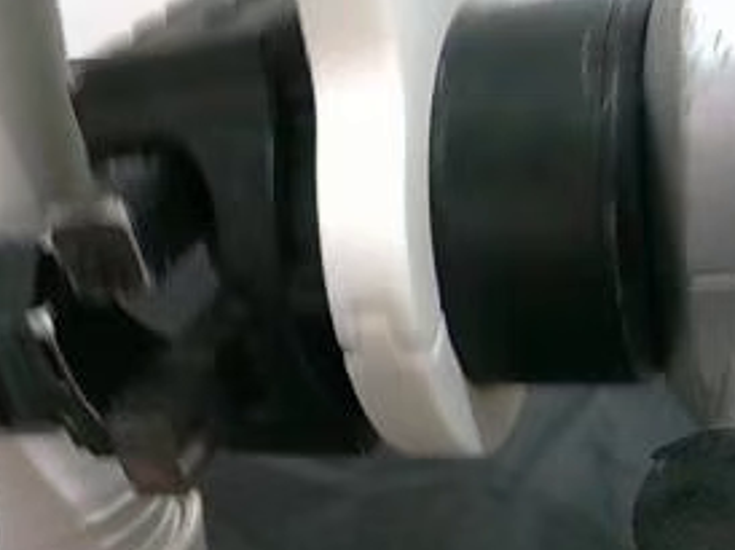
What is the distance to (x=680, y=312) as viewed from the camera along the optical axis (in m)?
0.10

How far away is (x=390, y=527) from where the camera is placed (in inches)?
11.58

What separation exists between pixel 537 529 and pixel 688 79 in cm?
20.9

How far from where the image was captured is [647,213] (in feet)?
0.34

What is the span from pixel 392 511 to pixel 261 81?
0.677 feet

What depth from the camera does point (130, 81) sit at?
121 millimetres

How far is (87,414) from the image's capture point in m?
0.11

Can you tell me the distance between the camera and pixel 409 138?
0.10 metres

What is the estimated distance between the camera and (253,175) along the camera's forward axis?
0.12 metres

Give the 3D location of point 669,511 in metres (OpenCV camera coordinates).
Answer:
(0.026, 0.020, 0.095)

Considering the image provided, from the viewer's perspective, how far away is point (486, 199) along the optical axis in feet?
0.34

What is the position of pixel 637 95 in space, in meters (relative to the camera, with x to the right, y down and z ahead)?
(0.024, -0.016, 0.104)

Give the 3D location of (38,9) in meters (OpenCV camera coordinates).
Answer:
(-0.043, -0.035, 0.142)

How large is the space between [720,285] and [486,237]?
21 mm

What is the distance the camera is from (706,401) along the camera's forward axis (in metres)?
0.11

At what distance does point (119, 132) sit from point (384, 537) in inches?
7.63
